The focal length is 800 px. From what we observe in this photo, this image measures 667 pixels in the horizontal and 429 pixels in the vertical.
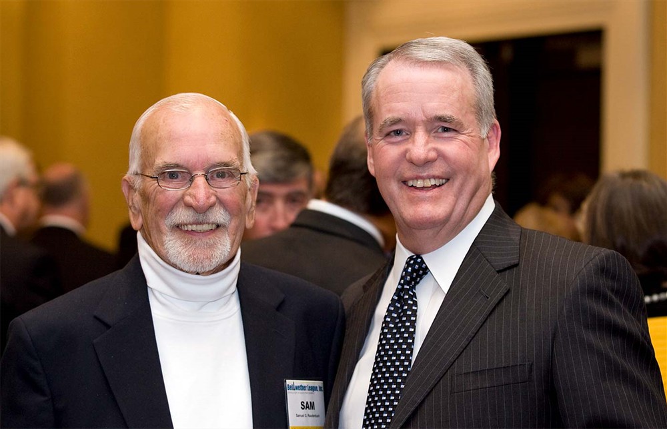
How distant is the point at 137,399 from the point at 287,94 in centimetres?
679

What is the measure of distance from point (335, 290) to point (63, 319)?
115cm

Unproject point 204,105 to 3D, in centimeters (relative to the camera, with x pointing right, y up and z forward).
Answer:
(-39, 32, 239)

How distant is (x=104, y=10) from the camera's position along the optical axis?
809 centimetres

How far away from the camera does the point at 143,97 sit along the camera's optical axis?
8484mm

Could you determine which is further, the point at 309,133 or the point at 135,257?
the point at 309,133

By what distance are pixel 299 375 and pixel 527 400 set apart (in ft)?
2.61

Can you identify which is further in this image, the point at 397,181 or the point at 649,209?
the point at 649,209

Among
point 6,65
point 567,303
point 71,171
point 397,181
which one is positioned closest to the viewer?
point 567,303

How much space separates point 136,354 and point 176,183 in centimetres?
50

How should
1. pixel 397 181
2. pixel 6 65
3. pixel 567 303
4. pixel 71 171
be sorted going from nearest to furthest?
pixel 567 303
pixel 397 181
pixel 71 171
pixel 6 65

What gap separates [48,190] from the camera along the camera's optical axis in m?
5.87

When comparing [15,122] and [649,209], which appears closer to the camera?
[649,209]

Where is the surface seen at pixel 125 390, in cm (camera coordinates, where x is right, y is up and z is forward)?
(-57, -48, 219)

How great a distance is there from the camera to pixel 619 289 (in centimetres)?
190

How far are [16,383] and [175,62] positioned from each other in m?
6.87

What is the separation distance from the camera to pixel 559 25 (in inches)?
306

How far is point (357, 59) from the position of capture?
9.12m

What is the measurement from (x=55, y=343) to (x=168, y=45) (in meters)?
6.96

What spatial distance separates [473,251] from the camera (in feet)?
7.13

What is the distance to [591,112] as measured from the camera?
26.2 ft

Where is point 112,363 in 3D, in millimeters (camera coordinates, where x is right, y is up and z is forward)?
(-612, -414, 2217)

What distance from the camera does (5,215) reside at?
495 cm
